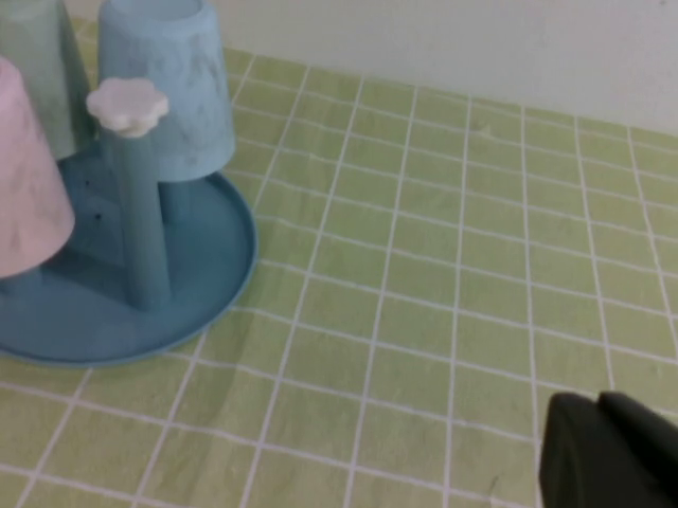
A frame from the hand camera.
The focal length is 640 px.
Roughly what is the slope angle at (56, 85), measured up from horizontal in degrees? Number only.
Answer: 85
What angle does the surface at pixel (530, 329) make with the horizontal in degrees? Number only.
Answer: 0
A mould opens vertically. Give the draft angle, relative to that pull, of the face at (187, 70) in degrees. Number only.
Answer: 11
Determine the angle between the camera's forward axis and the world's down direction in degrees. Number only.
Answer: 44
